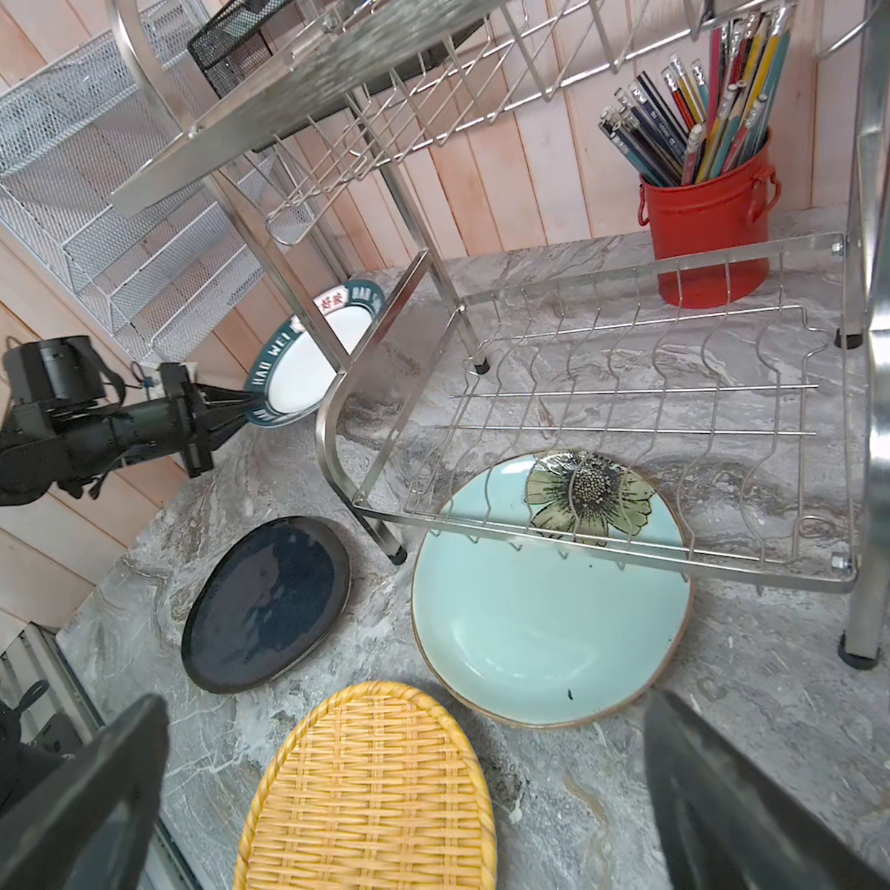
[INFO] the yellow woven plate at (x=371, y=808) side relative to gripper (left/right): left
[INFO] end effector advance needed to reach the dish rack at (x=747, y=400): 29.0 cm
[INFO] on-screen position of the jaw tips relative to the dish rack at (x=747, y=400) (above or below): below
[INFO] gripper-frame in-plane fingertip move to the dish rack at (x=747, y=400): right 27.0 cm and down 6.1 cm
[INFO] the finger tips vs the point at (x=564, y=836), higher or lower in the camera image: higher
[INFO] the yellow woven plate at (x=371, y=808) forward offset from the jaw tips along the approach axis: 12.2 cm
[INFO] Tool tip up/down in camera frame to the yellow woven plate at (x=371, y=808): down
